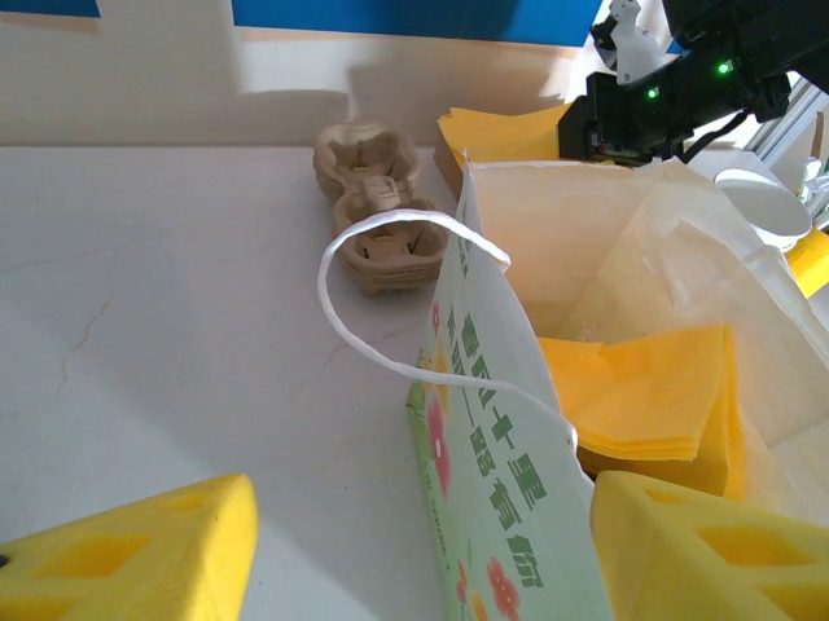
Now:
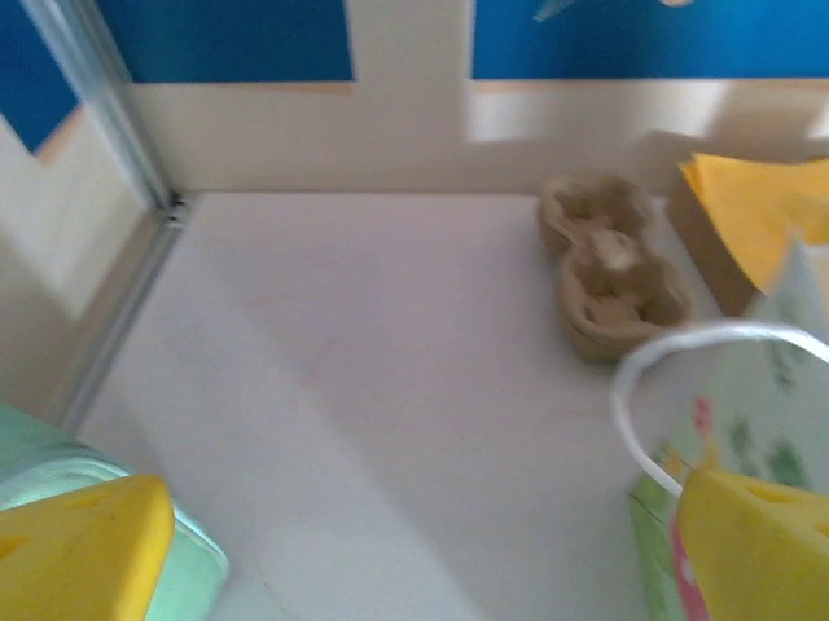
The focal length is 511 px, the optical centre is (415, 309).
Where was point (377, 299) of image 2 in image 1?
[155, 256]
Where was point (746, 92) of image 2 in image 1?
[494, 54]
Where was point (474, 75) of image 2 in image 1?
[237, 21]
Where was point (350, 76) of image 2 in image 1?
[95, 12]
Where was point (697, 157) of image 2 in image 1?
[452, 110]
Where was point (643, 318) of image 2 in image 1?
[411, 252]
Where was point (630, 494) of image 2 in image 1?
[406, 405]
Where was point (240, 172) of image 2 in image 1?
out of view
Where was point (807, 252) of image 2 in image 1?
[472, 167]
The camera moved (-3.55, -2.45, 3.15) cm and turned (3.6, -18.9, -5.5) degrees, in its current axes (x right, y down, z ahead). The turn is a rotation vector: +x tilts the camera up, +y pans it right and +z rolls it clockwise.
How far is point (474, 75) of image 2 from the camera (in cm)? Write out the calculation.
Match in image 1: (237, 21)
Lens distortion: small
Without the rotation = (237, 21) rotated by (-3.6, 18.9, 5.5) degrees = (439, 68)
Disparity in x = 439 - 474 = -35 px
Pixels from centre = 439 - 415 = 24 px
Depth = (focal length * move right - pixels from centre * move ahead) / disparity = (511 * (-3.55) - 24 * 3.15) / (-35) = (-1814.05 - 75.6) / (-35) = -1889.65 / (-35) = 54.0 cm
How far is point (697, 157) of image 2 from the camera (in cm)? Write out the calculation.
Match in image 1: (452, 110)
Lens distortion: small
Without the rotation = (452, 110) rotated by (-3.6, 18.9, 5.5) degrees = (649, 144)
Disparity in x = 649 - 697 = -48 px
Pixels from centre = 649 - 415 = 234 px
Depth = (focal length * move right - pixels from centre * move ahead) / disparity = (511 * (-3.55) - 234 * 3.15) / (-48) = (-1814.05 - 737.1) / (-48) = -2551.15 / (-48) = 53.1 cm
